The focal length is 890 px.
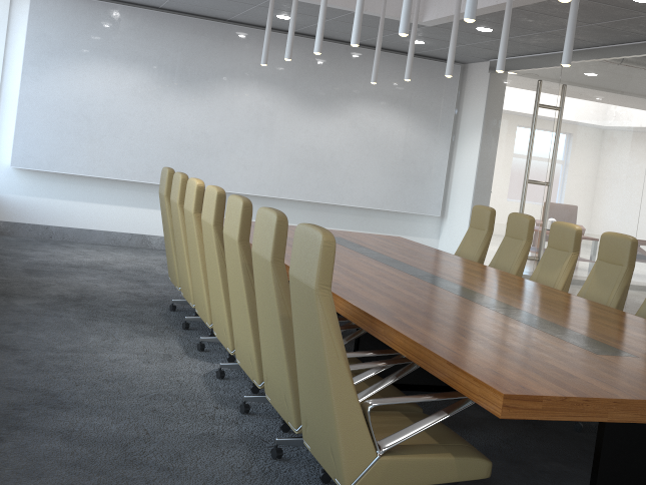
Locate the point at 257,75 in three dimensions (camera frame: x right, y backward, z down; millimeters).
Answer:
(-974, -13192, -2495)

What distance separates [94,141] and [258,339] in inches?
314

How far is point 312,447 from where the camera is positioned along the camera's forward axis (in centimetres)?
438

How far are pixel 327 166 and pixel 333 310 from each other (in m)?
9.88

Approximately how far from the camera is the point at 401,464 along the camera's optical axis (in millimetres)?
4018

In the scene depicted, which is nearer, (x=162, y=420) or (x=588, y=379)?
(x=588, y=379)

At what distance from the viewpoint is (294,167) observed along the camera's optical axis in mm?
13562

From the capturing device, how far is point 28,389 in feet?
19.0

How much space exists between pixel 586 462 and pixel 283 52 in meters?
8.93

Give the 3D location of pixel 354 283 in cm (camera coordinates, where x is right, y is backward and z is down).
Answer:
(21, -606, 27)

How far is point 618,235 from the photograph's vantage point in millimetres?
7415

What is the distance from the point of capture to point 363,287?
5928mm

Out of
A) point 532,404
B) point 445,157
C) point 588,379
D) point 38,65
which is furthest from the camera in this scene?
point 445,157

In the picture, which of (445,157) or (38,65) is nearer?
(38,65)

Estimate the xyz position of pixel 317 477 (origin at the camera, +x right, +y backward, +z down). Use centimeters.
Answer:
(-3, -489, 127)

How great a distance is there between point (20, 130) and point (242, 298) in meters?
7.95

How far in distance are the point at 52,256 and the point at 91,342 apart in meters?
4.47

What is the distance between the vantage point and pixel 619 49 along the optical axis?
1041cm

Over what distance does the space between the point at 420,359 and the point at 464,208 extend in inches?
390

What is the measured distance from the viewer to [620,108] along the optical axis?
10352mm

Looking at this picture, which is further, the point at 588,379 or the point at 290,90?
the point at 290,90

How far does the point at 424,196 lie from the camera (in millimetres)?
14294

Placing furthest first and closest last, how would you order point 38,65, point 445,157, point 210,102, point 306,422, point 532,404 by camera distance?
point 445,157, point 210,102, point 38,65, point 306,422, point 532,404
